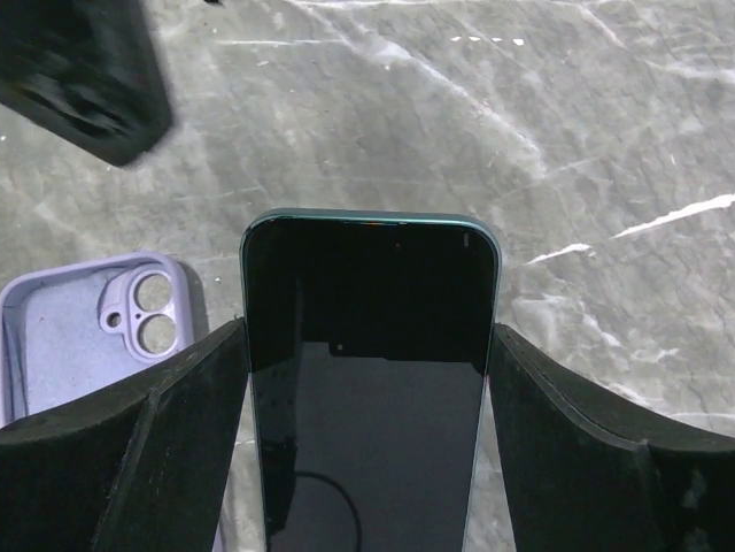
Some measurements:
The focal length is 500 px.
Point (479, 459) has a depth from the camera of 20 centimetres.
Along the camera's viewing axis, point (54, 202) is 23 centimetres out.
The distance from point (37, 76) to point (137, 324) is 16 centimetres.
Point (180, 513) lies at roughly 10 centimetres from the camera.
Of point (137, 324) and point (103, 453), the more remote from the camera is point (137, 324).
From the camera's viewpoint, the closer of point (37, 76) and point (581, 398) is point (37, 76).
Point (54, 202) and point (103, 453) sit about 19 centimetres from each other.
Point (581, 398) and point (479, 459) sit about 12 centimetres from each other.
